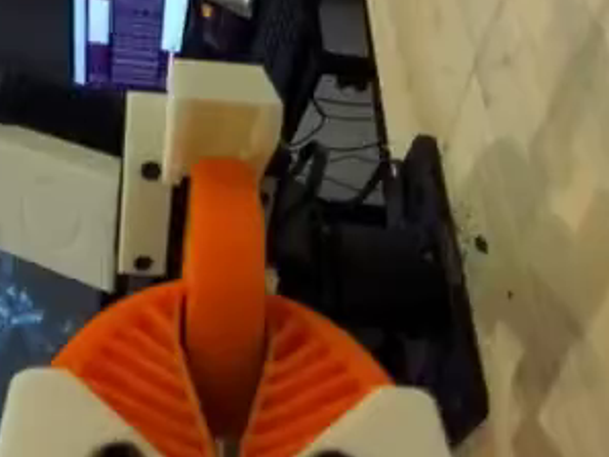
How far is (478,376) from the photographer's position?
397 millimetres

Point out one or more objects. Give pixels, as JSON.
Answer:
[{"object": "wedge", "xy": [230, 292]}]

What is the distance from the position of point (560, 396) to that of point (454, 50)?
0.807 ft

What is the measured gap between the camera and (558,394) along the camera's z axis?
33.6cm

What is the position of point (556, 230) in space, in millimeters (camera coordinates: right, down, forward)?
(112, 1, 355)

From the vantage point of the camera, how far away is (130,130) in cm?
27.1

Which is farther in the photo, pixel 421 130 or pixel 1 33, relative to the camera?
pixel 1 33

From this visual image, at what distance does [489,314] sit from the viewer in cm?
40.4

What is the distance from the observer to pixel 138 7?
6.259 ft

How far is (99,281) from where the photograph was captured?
1.035 ft

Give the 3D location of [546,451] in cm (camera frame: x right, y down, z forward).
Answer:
(10.4, 9.8, 33.8)

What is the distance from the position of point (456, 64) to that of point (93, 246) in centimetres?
27.7

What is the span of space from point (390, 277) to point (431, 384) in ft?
0.217

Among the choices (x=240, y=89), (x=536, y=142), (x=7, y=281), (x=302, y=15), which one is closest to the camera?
(x=240, y=89)

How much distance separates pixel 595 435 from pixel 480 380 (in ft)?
0.307

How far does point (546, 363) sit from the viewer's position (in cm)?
34.7

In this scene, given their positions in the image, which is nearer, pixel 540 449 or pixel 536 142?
pixel 540 449

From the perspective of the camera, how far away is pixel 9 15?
9.361 feet
